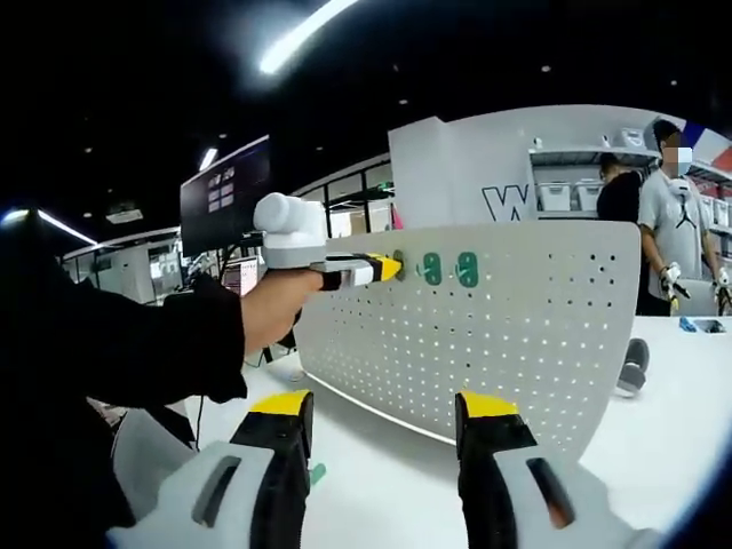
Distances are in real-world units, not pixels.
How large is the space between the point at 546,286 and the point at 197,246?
3.726 ft

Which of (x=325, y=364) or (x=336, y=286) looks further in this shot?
(x=325, y=364)

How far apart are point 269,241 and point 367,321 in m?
0.256

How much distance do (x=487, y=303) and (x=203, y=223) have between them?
3.368 ft

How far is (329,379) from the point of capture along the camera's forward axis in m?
0.568

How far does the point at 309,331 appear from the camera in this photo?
0.583m

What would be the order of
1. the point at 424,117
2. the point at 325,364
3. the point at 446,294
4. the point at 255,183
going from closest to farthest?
the point at 446,294 < the point at 325,364 < the point at 255,183 < the point at 424,117

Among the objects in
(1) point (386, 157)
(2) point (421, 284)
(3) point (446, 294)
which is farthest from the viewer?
(1) point (386, 157)

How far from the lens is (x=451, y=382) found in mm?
336

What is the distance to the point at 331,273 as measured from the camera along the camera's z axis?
0.251 meters

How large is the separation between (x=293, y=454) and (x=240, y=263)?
3.279 ft

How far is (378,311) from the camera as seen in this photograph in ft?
1.335

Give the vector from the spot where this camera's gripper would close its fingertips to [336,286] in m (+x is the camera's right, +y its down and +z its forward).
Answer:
(-0.059, -0.049, 0.132)

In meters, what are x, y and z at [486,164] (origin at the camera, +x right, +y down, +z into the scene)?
(1.239, -1.358, 2.395)

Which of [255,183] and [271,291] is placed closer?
[271,291]

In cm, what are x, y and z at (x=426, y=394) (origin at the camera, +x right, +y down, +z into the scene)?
(7.7, 19.2, 37.3)

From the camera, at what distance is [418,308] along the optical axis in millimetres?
352

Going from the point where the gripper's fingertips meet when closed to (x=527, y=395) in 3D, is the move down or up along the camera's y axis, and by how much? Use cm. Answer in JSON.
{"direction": "down", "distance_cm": 10.0}

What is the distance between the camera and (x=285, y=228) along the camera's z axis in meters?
0.210

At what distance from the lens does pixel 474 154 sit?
8.052ft

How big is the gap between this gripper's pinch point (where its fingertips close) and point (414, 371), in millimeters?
272

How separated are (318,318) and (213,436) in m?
0.392

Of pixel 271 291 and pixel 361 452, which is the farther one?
pixel 361 452

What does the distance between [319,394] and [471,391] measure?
0.398 meters

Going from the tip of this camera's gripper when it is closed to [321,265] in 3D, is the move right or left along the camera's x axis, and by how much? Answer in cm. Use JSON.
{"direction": "left", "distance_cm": 7.1}

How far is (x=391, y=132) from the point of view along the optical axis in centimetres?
286.5

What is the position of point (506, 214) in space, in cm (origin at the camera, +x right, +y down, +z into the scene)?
(142.9, -75.1, 241.9)
